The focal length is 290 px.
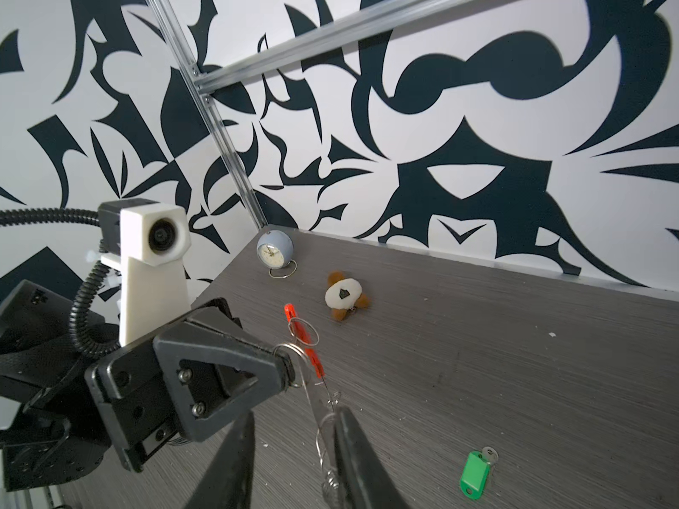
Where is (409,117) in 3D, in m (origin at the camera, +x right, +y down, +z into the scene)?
(0.117, -0.225, 0.525)

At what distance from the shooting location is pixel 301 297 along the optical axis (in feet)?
2.08

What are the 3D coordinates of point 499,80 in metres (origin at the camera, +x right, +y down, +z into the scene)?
(0.217, -0.226, 0.438)

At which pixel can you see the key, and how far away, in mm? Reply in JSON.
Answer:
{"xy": [473, 478], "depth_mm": 358}

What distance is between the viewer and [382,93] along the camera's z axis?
0.52 m

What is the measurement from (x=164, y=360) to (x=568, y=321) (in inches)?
21.41

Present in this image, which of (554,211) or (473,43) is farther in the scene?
(554,211)

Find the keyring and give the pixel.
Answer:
[314, 363]

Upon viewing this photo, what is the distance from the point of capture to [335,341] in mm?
536

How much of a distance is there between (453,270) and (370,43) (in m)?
0.41

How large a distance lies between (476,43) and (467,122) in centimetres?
10.1

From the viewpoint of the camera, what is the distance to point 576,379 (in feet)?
1.38

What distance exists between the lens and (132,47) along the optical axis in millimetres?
566

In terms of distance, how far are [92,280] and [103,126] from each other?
1.875 ft

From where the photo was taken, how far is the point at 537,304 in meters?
0.51

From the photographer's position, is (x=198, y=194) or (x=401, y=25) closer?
(x=401, y=25)

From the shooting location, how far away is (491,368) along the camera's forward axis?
448 millimetres

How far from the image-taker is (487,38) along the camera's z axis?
413 mm

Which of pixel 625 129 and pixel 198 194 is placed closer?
pixel 625 129
